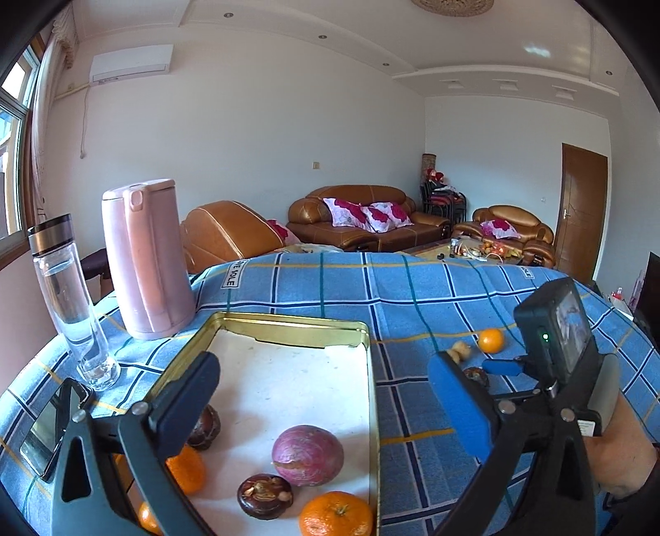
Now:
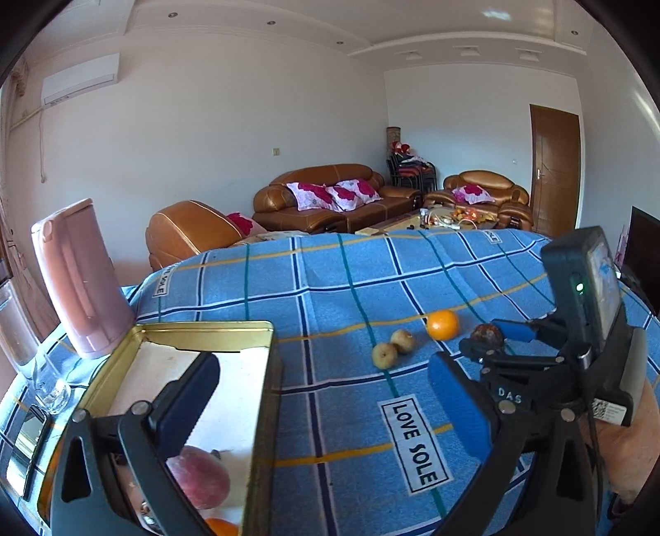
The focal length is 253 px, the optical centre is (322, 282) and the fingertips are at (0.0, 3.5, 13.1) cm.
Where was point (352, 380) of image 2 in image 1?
[425, 378]
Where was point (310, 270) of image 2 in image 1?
[380, 284]
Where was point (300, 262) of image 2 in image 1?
[371, 275]
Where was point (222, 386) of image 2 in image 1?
[311, 377]
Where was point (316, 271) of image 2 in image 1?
[385, 285]
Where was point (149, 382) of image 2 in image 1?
[230, 368]
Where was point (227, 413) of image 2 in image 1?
[319, 400]
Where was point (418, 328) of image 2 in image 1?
[470, 342]
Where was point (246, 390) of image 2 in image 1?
[335, 381]
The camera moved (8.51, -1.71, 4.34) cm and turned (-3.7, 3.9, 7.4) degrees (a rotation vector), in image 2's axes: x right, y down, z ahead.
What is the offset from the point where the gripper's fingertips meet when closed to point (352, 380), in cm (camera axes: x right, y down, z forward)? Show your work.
In image 1: (425, 378)
Lens distortion: too large to triangulate
Depth ≈ 23.5 cm
Right of the camera ≈ 2.9 cm
Down from the camera ≈ 9.7 cm
From the fingertips = (right, down, depth) - fingertips = (2.9, 9.7, 23.5) - (0.0, 3.5, 13.1) = (2.9, 6.2, 10.4) cm
Between the fingers? no
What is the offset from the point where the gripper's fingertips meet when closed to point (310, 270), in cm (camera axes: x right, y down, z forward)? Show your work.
In image 1: (380, 284)
Lens distortion: small
Corrected for the turn = (380, 284) rotated by (3.7, -3.9, -7.4) degrees = (361, 261)
Parallax in x = 361 - 310 = 51 px
Pixels from centre = 361 - 322 = 39 px
Depth = (focal length × move right - pixels from centre × move ahead) / parallax = (253 × 8.51 - 39 × 4.34) / 51 = (2153.03 - 169.26) / 51 = 1983.77 / 51 = 38.9 cm
Right of the camera = (x - centre x) × depth / focal length = (310 - 322) × 38.9 / 253 = -1.8 cm
Down from the camera = (y - centre y) × depth / focal length = (270 - 282) × 38.9 / 253 = -1.8 cm
From the fingertips = (right, down, depth) - fingertips = (-1.8, -1.8, 38.9) - (0.0, 3.5, 13.1) = (-1.8, -5.3, 25.8) cm
Between the fingers? no
